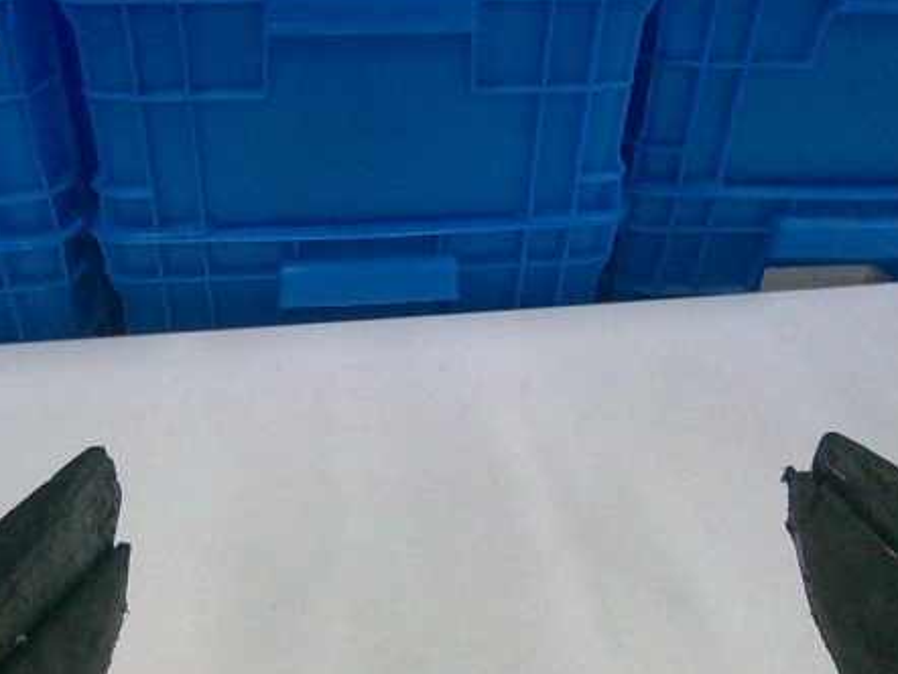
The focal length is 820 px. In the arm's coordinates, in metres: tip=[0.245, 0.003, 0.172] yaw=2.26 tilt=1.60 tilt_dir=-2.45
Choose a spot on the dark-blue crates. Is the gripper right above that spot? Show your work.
Dark-blue crates: at (352, 94)
Where the gripper would land: below the image
Error right in the image ≈ -0.028 m
Error up in the image ≈ 0.350 m
Image right, in the arm's axes = (cos(yaw), sin(yaw)) = (cos(2.26), sin(2.26)) = (-0.636, 0.772)
Image up, in the arm's axes = (-sin(yaw), cos(yaw)) = (-0.772, -0.636)
Move = error right · image right + error up · image up = -0.028 · (-0.636, 0.772) + 0.350 · (-0.772, -0.636) = (-0.252, -0.244) m
Goal = tip + move = (0.245, 0.003) + (-0.252, -0.244) = (-0.007, -0.241) m
Length of the move = √((-0.252)² + (-0.244)²) = 0.351 m
Lined up (within 0.02 m)? 0.351 ≥ 0.02, so no
